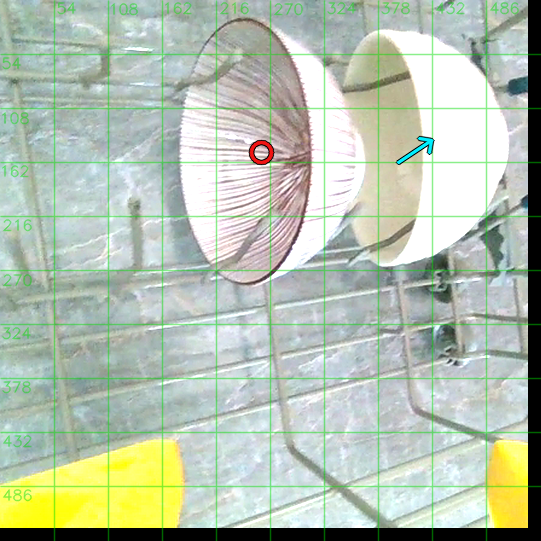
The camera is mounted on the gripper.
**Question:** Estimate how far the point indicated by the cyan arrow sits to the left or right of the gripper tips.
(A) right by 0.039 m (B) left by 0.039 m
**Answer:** (A)

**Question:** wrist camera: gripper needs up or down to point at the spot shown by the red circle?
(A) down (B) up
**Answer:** (B)

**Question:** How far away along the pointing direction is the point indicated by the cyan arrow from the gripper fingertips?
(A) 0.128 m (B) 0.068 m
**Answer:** (A)

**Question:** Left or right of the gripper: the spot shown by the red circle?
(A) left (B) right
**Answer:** (A)

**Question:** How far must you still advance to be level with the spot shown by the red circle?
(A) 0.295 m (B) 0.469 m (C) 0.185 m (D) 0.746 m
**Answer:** (C)

